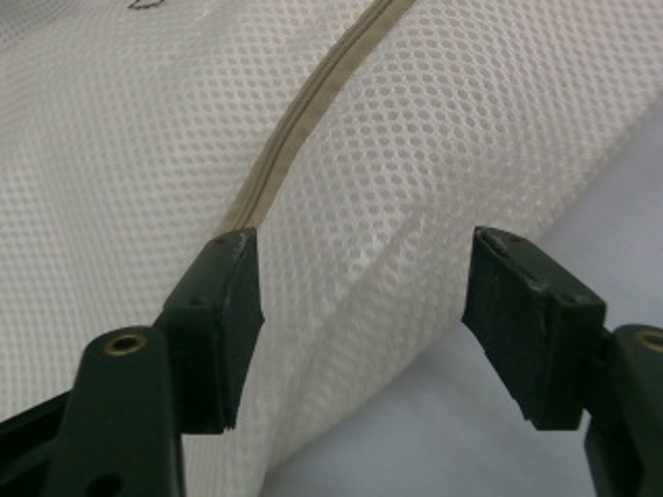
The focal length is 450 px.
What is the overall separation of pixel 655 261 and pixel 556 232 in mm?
31

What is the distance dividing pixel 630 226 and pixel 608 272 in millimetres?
20

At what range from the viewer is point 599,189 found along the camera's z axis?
6.27 inches

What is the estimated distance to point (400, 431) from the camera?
0.134 m

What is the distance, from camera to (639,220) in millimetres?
150

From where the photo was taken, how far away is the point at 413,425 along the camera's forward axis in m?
0.134

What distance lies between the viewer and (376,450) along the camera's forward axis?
13.2 cm

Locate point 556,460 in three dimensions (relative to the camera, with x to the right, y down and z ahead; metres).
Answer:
(0.061, 0.058, 0.121)

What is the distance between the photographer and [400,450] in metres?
0.131

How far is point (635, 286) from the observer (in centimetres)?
13.9

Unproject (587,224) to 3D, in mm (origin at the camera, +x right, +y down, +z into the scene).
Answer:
(88, -8, 153)

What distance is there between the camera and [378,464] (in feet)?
0.428

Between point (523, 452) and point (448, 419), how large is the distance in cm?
2.2

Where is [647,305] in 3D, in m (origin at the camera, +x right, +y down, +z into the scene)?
(0.097, 0.017, 0.136)

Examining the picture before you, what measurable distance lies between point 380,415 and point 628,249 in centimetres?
9.7

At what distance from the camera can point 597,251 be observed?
148 millimetres
